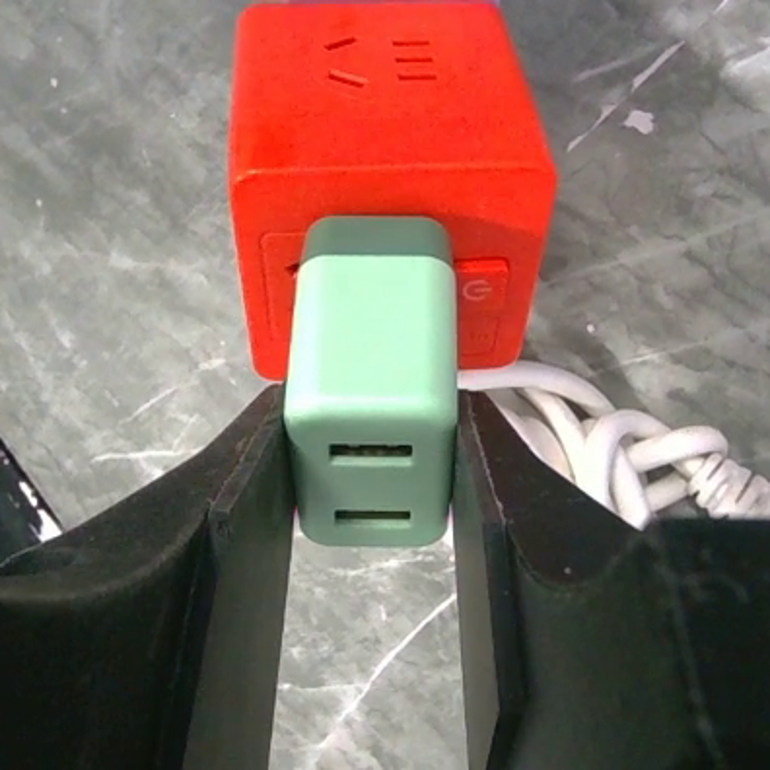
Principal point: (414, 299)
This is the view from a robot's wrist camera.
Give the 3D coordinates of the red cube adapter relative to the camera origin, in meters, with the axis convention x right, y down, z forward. (-0.006, -0.035, 0.156)
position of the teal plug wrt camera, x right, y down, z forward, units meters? (-0.006, 0.005, 0.129)
